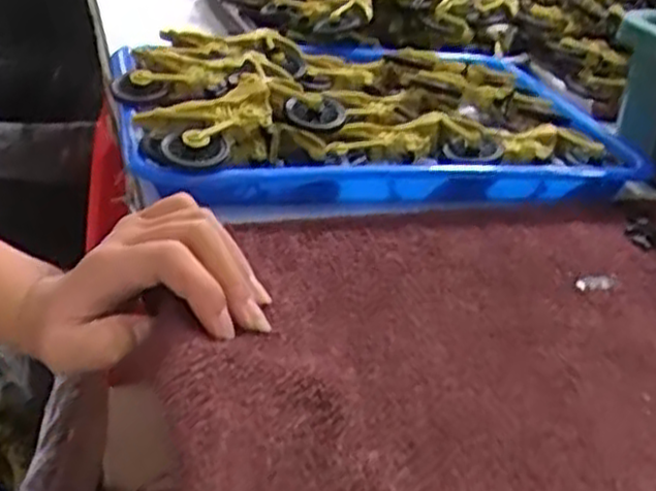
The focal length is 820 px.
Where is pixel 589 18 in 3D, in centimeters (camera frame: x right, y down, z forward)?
(25.2, -21.9, 79.5)

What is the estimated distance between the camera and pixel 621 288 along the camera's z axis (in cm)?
43.7

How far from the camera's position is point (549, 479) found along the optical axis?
298mm

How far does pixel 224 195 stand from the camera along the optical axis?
1.462 feet

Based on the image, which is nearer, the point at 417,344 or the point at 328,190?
the point at 417,344

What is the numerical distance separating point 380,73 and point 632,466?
39.9 cm

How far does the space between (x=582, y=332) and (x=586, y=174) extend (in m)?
0.16

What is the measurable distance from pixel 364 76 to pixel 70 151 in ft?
3.87

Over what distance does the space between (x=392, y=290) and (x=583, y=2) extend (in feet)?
1.81

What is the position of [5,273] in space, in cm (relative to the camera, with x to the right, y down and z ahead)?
(-16.8, 1.5, 42.4)

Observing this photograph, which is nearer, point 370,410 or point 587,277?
point 370,410

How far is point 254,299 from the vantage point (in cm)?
36.6

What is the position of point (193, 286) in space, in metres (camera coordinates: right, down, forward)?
(-0.057, 0.017, 0.349)

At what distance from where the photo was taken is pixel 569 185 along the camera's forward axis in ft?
1.68

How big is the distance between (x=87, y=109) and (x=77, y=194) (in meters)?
0.42

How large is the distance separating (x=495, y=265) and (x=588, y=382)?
94mm

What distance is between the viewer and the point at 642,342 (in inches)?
15.10

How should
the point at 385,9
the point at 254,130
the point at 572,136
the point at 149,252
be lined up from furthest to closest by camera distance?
the point at 385,9, the point at 572,136, the point at 254,130, the point at 149,252

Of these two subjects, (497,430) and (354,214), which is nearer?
(497,430)

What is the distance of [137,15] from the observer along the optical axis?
122.4cm

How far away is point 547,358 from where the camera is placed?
366 millimetres

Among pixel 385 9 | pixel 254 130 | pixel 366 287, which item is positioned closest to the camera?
pixel 366 287

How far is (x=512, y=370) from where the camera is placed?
0.35 metres
